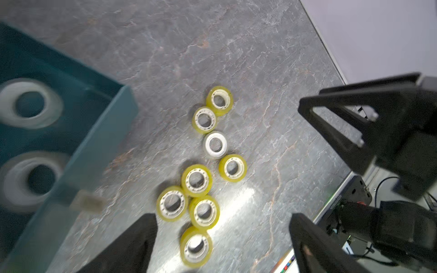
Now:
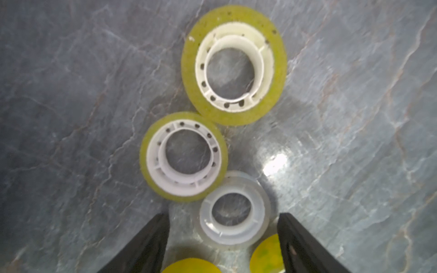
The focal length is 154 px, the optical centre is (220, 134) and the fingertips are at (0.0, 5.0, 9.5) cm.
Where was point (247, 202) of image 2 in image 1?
[221, 143]
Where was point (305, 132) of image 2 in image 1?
[239, 124]
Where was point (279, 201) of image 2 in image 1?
[231, 146]
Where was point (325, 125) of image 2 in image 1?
[245, 122]
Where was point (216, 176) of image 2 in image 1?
[212, 129]
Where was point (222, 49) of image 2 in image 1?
[217, 95]
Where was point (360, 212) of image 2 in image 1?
[259, 156]
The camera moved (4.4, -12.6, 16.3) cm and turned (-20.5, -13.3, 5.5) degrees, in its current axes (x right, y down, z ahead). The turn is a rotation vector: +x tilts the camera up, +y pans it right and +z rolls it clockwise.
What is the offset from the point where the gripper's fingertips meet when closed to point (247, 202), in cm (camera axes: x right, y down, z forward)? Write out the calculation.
In image 1: (221, 143)
Lens distortion: small
Corrected for the turn = (221, 143) rotated by (20.5, 13.3, -5.5) degrees = (257, 84)
Shift in y = 84 - 202 = -118 px
Pixels from centre = 84 - 134 = -50 px
Depth = (focal length · move down - pixels from centre · move ahead) / shift = (154 · (-12.6) - (-50) · 16.3) / (-118) = (-1940.4 - (-815)) / (-118) = -1125.4 / (-118) = 9.5 cm
Right of the camera ≈ 1.7 cm
Down from the camera ≈ 4.0 cm
From the fingertips = (right, down, depth) - fingertips = (1.7, 4.0, 9.5) - (0.0, 5.0, 9.5) = (1.7, -1.0, 0.0) cm
If I closed now, would that point be between the fingertips? yes
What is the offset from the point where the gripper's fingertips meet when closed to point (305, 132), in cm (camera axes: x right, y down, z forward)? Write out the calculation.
In image 1: (239, 124)
Lens distortion: small
Corrected for the turn = (239, 124) rotated by (20.5, 13.3, -5.5) degrees = (277, 58)
Shift in y = 58 - 132 = -74 px
Pixels from centre = 58 - 134 = -76 px
Depth = (focal length · move down - pixels from centre · move ahead) / shift = (154 · (-12.6) - (-76) · 16.3) / (-74) = (-1940.4 - (-1238.8)) / (-74) = -701.6 / (-74) = 9.5 cm
Right of the camera = (x - centre x) · depth / focal length = (305 - 220) · 9.5 / 154 = 5.2 cm
Down from the camera = (y - centre y) · depth / focal length = (132 - 134) · 9.5 / 154 = -0.1 cm
From the fingertips = (right, down, depth) - fingertips = (5.2, -0.1, 9.5) - (0.0, 5.0, 9.5) = (5.2, -5.1, 0.0) cm
If I closed now, would that point be between the fingertips? no
